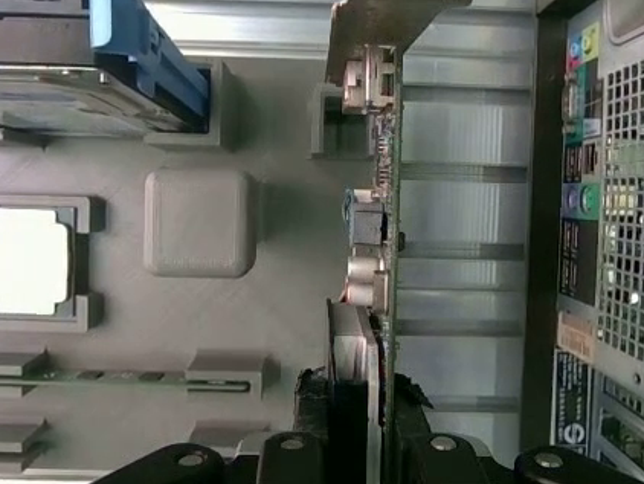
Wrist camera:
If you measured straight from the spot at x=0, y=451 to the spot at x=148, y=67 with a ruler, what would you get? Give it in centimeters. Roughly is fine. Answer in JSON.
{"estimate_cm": 21}
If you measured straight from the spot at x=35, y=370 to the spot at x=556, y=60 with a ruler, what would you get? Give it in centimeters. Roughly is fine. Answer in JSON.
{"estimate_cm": 29}
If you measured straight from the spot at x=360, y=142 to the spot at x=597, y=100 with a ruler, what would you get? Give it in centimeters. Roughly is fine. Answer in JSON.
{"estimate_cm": 10}
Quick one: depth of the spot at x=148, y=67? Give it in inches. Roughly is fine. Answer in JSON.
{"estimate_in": 7}
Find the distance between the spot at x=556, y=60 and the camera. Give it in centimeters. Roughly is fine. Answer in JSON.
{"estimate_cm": 28}
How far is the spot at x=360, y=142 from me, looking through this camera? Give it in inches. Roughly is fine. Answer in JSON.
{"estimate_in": 11}
